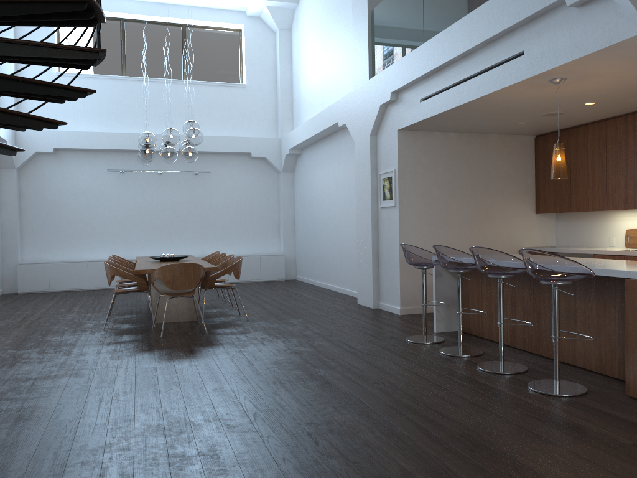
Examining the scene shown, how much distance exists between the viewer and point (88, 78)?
39.2 ft

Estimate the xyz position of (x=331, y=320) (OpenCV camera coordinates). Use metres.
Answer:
(0.16, 1.06, 7.12)

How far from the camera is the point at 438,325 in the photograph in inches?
243

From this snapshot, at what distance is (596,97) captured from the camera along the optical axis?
227 inches

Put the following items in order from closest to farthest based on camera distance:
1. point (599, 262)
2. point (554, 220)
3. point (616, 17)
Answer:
point (616, 17), point (599, 262), point (554, 220)

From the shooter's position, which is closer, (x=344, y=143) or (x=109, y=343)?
(x=109, y=343)

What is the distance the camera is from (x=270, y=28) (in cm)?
1320

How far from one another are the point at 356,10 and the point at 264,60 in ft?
16.9

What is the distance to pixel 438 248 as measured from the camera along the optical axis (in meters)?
5.10

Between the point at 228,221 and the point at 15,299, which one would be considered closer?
the point at 15,299

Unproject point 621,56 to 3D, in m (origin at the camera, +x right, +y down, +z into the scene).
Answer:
(2.40, -1.44, 4.37)

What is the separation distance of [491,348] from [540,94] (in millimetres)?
2604

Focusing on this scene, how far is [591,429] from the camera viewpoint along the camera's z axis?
317 cm

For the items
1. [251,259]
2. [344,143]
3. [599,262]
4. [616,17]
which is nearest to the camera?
[616,17]

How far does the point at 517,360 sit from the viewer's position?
15.9ft

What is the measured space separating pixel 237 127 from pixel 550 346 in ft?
31.9

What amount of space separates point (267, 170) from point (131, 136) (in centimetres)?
316

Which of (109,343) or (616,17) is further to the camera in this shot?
(109,343)

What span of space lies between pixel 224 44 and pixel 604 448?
40.6 ft

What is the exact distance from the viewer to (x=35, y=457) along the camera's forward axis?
2.92 metres

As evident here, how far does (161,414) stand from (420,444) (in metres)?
1.68

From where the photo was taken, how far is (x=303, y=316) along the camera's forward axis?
7.52 metres

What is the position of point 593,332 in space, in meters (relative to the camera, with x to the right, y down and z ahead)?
(2.18, 0.74, 4.38)
